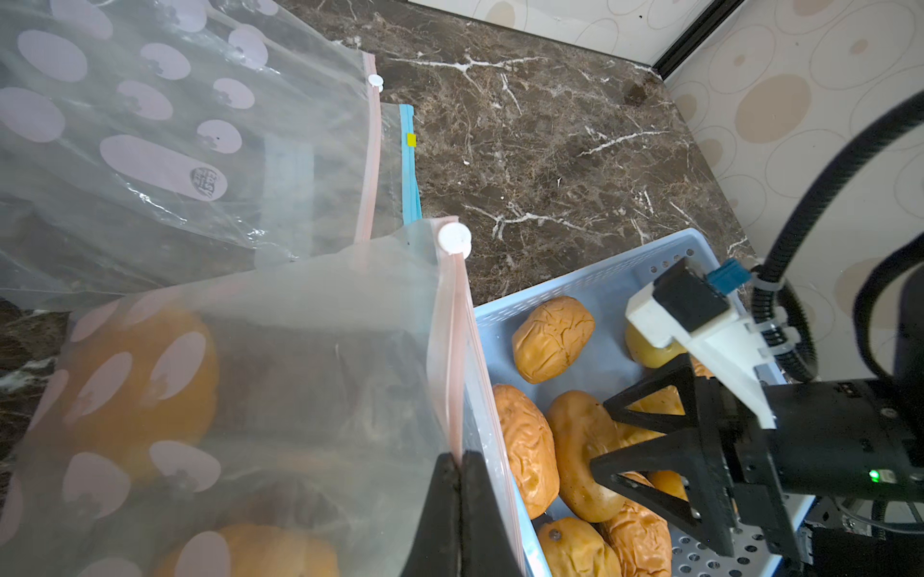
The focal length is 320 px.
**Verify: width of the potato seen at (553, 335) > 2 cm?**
Yes

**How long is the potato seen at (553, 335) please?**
About 8.3 cm

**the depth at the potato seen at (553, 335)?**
About 27.7 cm

